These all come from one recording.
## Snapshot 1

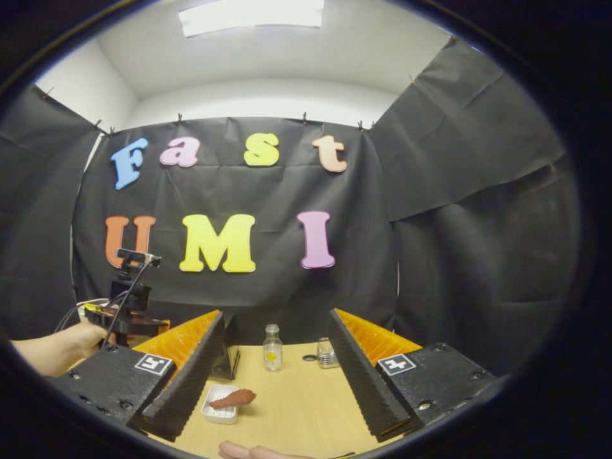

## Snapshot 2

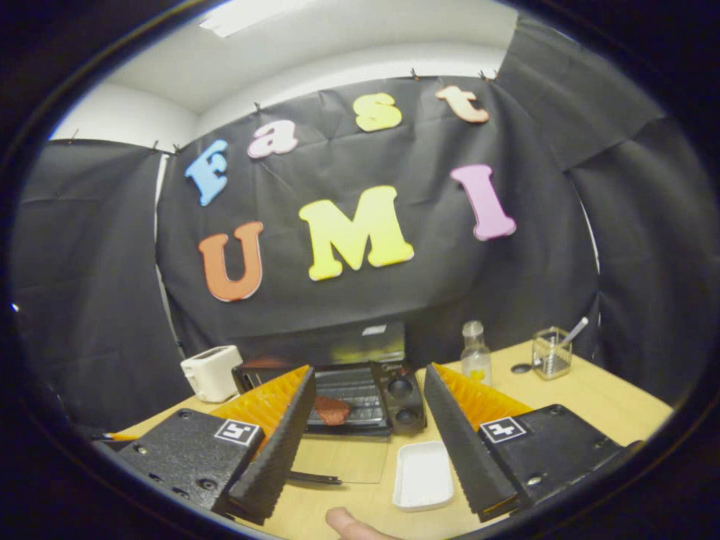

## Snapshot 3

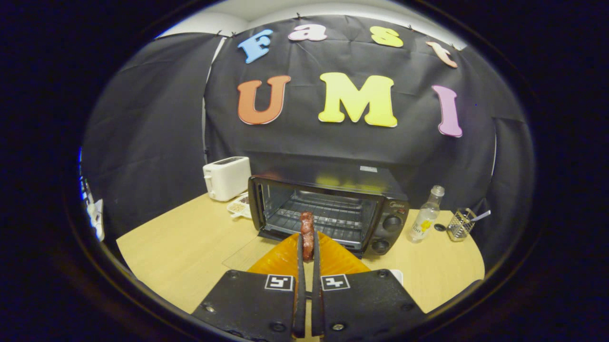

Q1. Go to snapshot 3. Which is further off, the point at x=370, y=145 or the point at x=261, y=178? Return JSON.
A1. {"estimate": "point at x=370, y=145"}

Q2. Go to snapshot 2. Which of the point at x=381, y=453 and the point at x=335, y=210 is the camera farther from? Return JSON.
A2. {"estimate": "point at x=335, y=210"}

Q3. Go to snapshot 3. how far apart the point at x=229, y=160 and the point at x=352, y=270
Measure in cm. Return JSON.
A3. {"estimate_cm": 76}

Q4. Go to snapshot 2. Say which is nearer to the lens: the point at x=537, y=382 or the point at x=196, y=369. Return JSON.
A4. {"estimate": "point at x=537, y=382"}

